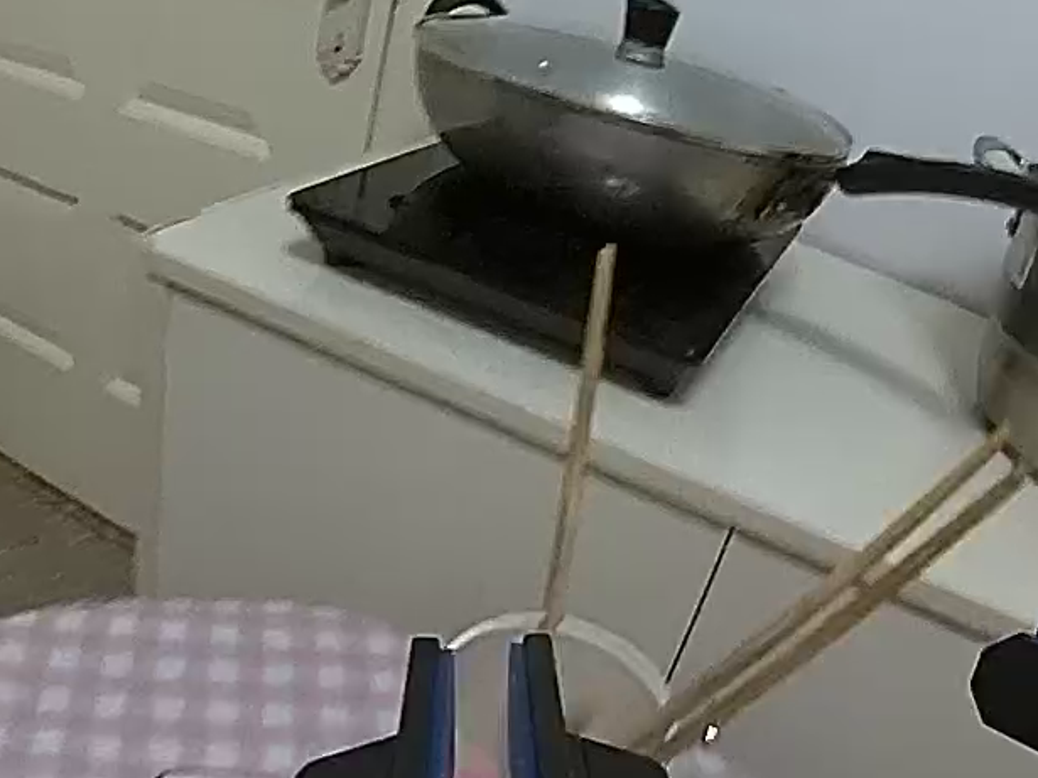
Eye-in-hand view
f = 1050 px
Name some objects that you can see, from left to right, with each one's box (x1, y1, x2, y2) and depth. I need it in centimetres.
1. white cabinet: [142, 294, 729, 668]; 65.6 cm
2. black induction cooker: [289, 145, 788, 397]; 65.4 cm

